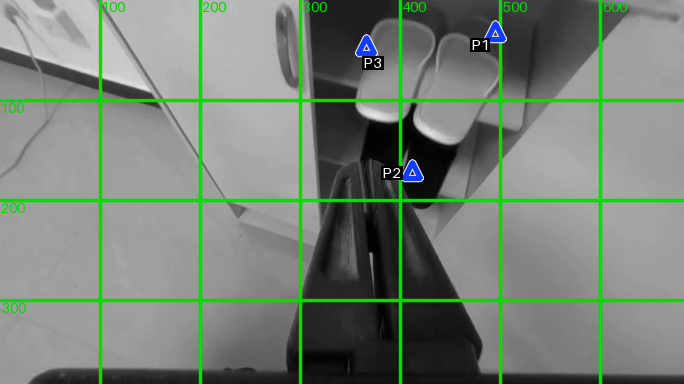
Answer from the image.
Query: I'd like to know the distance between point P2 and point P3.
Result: 0.280m
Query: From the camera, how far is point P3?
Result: 0.549m
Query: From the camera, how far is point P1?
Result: 0.551m
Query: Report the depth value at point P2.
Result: 0.728m
